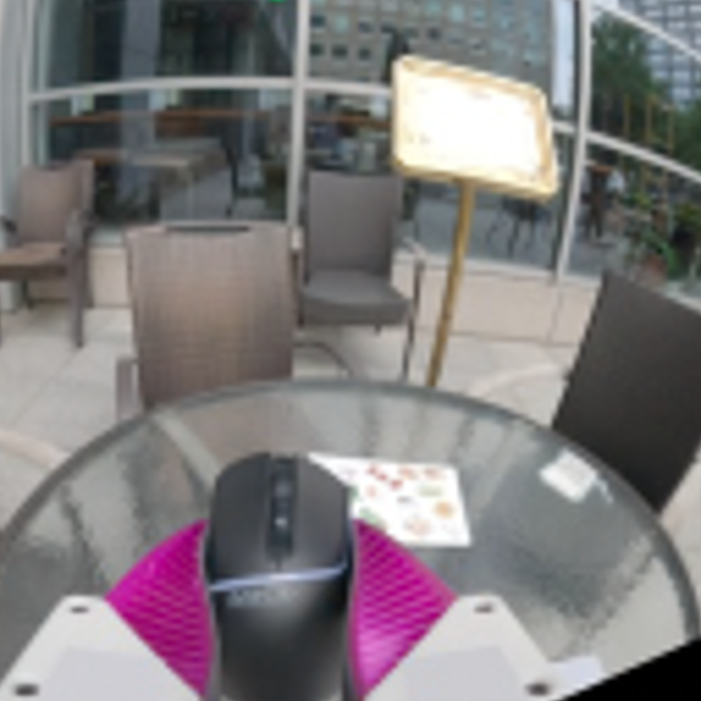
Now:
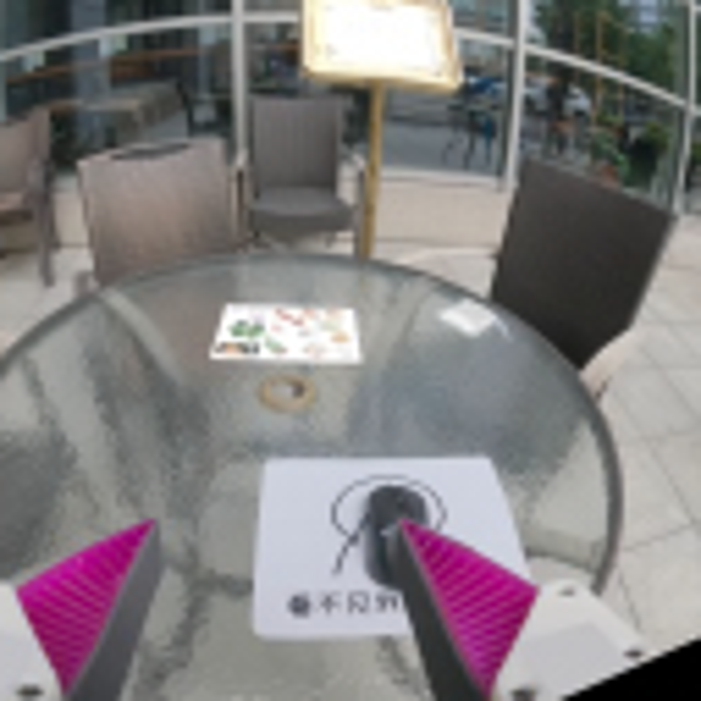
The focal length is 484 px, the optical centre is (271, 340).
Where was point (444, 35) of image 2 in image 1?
[538, 131]
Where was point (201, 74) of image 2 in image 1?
[247, 136]
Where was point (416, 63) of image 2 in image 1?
[511, 162]
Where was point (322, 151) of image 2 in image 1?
[379, 235]
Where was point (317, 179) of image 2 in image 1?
[370, 263]
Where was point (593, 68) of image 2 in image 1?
[642, 155]
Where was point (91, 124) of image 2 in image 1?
[135, 179]
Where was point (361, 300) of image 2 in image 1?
[454, 447]
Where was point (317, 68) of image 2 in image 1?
[406, 159]
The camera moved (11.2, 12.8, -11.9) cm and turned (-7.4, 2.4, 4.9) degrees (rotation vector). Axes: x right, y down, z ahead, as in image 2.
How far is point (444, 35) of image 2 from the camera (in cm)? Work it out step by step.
In image 1: (538, 131)
Lens distortion: too large to triangulate
Depth by eye ~ 108.4 cm
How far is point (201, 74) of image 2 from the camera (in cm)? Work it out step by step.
In image 1: (247, 136)
Lens distortion: too large to triangulate
Depth by eye ~ 268.7 cm
